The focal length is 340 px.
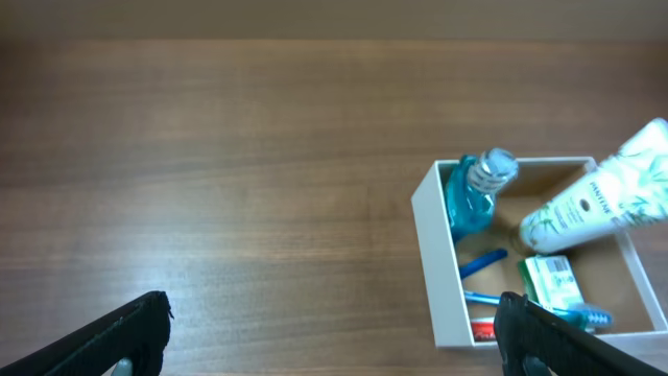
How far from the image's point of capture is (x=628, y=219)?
28.9 centimetres

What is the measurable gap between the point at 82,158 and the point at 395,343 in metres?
0.472

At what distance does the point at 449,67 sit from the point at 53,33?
646mm

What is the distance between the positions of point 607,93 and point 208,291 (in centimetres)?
68.3

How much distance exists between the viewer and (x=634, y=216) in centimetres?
28.5

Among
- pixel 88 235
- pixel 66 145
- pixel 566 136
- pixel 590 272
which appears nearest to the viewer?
pixel 590 272

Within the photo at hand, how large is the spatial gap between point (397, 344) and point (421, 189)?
181 millimetres

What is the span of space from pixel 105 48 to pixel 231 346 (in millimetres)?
506

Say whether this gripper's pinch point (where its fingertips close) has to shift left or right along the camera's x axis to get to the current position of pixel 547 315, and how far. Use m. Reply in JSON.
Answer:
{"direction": "right", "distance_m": 0.049}

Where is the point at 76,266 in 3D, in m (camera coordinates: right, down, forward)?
(-0.306, 0.092, 0.398)

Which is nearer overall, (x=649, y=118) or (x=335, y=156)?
(x=335, y=156)

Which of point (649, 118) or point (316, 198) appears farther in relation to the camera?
point (649, 118)

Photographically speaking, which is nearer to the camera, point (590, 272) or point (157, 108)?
point (590, 272)

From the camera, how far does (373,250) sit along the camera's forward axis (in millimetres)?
425

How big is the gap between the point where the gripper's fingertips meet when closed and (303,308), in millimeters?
316

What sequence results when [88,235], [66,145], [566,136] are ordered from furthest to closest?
[566,136]
[66,145]
[88,235]

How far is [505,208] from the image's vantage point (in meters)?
0.456

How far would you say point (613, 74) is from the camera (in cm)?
57.5

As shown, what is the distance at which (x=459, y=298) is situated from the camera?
0.308m

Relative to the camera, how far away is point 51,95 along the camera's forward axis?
50.0 cm

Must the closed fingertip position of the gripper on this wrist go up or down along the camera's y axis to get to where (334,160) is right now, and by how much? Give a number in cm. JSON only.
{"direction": "up", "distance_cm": 7.4}

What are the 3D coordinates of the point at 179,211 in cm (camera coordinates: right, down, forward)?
(-19.9, 2.9, 43.3)

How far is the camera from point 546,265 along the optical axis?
39.7 cm

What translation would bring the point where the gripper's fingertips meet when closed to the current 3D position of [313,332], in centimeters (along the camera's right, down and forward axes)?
(-2.2, 12.8, 28.6)

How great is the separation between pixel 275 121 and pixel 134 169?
0.202 meters

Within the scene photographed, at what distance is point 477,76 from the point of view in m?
0.557

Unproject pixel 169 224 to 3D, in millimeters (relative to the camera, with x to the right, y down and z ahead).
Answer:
(-208, 44, 426)
